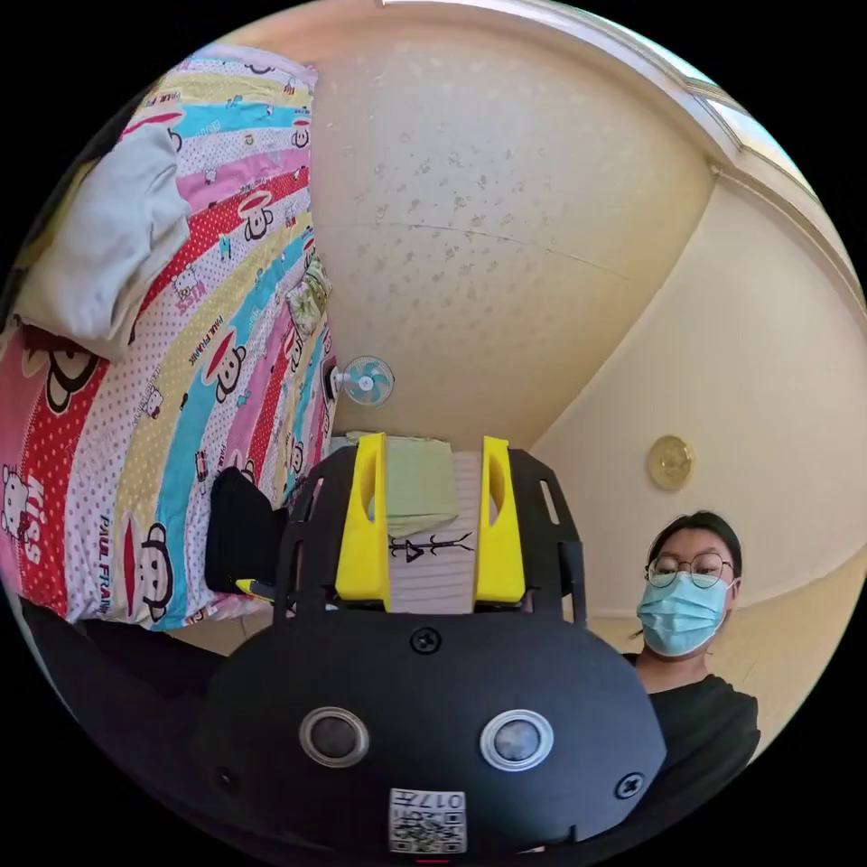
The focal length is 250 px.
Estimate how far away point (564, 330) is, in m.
1.986
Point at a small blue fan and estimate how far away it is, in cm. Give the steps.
Location: (367, 382)
Opposite edges: (358, 403), (362, 357)
Size in pixels = √((362 − 358)² + (403 − 357)²) = 46 px
Actual size ≈ 36.4 cm
Depth = focal length × actual size ÷ size in pixels = 250 × 36.4 ÷ 46 = 197.8 cm
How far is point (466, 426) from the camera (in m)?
3.215
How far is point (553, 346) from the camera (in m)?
2.152
